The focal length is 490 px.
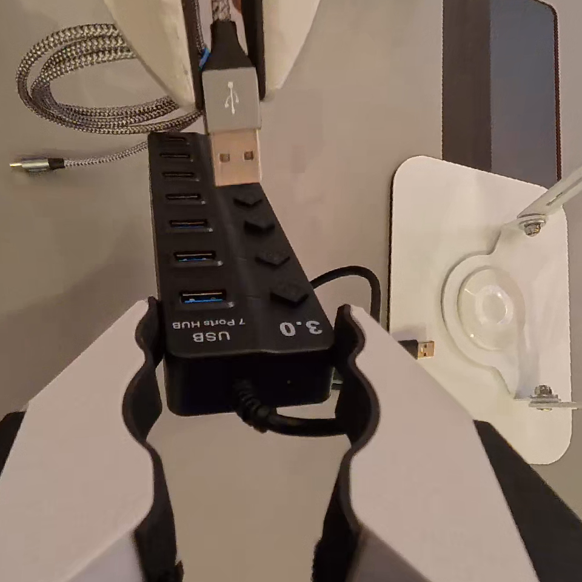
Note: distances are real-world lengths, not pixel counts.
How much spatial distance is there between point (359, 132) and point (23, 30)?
231 millimetres

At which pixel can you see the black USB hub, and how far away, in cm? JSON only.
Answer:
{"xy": [237, 278], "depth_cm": 14.1}

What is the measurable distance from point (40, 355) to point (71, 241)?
0.071 meters

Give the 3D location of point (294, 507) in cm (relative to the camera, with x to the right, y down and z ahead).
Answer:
(0.1, 14.3, 30.0)

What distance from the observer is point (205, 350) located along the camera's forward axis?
0.386 feet

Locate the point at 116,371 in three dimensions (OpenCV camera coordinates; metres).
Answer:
(-0.037, 0.018, 0.098)

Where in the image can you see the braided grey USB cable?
(96, 90)

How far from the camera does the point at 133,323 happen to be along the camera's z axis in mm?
116

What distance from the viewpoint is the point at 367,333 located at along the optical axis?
0.118m

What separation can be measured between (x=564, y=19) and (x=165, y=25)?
508 mm

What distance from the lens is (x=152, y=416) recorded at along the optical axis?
102 mm

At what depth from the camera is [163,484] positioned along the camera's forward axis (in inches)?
2.88

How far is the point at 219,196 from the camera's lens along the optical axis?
17.9cm

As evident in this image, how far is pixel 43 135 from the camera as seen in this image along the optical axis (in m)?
0.298

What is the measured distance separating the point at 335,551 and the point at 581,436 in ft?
1.331

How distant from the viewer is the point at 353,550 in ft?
0.221
